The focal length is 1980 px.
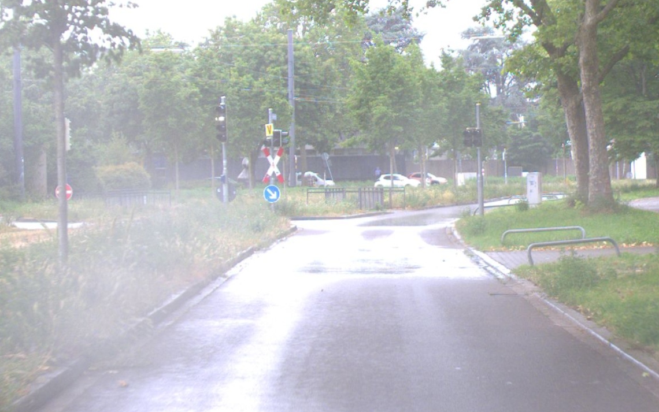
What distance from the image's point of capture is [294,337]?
58.5ft

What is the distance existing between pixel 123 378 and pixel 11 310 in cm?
95

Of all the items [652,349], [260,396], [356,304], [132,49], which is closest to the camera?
[260,396]

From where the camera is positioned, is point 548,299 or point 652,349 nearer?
point 652,349

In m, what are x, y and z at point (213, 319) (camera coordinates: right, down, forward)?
(-1.19, 1.16, 20.34)

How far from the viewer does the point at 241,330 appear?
18842mm

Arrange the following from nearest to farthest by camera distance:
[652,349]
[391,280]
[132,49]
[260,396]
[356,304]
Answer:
[260,396] → [652,349] → [132,49] → [356,304] → [391,280]

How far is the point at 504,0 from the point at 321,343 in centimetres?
3937

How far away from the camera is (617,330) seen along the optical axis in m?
18.9

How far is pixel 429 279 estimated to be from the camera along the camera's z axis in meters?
27.9

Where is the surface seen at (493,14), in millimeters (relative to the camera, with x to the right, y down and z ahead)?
(4622, -5348, 55633)

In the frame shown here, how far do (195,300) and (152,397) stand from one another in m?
9.40

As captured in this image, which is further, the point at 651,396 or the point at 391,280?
the point at 391,280

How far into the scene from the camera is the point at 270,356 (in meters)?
16.2

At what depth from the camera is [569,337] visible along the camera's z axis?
18445 millimetres

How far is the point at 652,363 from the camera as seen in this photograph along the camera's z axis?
15.7 meters

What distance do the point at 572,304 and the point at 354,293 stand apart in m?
3.47

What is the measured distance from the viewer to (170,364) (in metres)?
15.5

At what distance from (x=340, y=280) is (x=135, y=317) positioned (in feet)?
32.6

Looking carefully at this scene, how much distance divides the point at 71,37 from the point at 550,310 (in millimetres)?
6068

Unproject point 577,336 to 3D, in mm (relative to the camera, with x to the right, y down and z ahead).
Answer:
(2350, 1224, 18684)

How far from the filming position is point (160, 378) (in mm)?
14352
